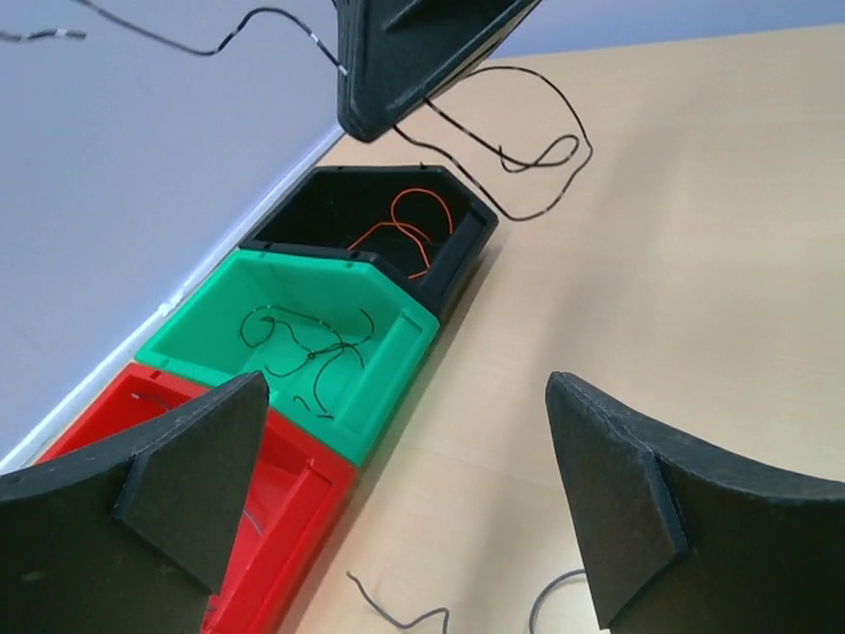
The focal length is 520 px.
Q: How far forward along the gripper's axis does the red plastic bin seen at x=300, y=488 sit relative to the gripper's fingertips? Roughly is fine. Don't use digits.
A: thirty-two millimetres
Q: State whether the black bin seen at x=336, y=217 appears left or right of the gripper.
A: left
Q: How far the fingers are from the green plastic bin seen at x=338, y=340? Roughly is fine. Don't use digits.
A: two hundred eighty-seven millimetres
